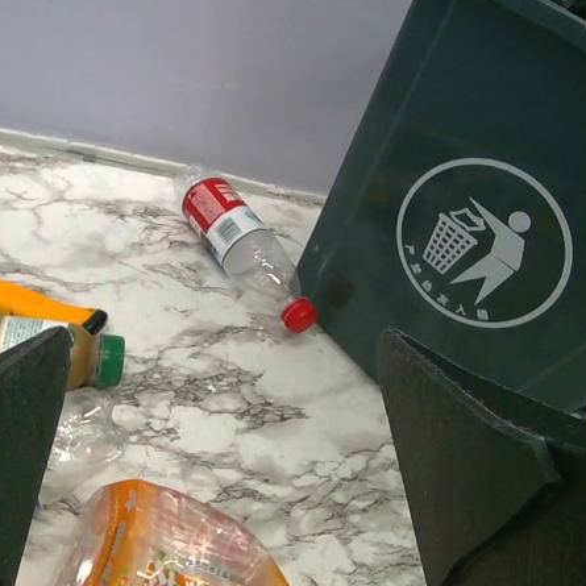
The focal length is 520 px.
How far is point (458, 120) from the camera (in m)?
0.36
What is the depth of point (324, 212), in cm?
48.9
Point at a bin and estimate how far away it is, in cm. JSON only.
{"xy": [489, 227], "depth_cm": 36.9}
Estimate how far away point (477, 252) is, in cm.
38.3
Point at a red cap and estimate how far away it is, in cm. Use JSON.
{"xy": [299, 315], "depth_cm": 49.6}
